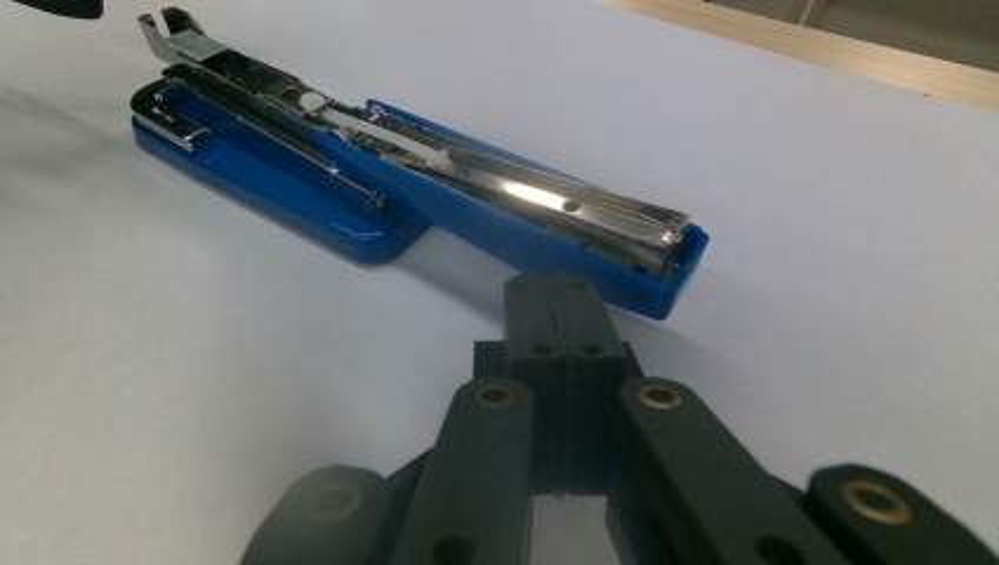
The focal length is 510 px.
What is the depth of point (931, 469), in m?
0.120
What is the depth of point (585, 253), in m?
0.120
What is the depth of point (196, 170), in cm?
18.1
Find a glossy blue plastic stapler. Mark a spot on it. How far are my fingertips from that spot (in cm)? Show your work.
Where the fingertips would meet: pixel (539, 311), depth ≈ 11.2 cm
Glossy blue plastic stapler: pixel (361, 173), depth ≈ 15.3 cm
Ahead = object depth − fingertip depth = 15.3 − 11.2 = 4.1 cm
Right of the fingertips ≈ -5.0 cm
Down from the fingertips ≈ -3.9 cm
Distance = √(ahead² + right² + down²) = √(4.1² + (-5.0)² + (-3.9)²) = 7.6 cm
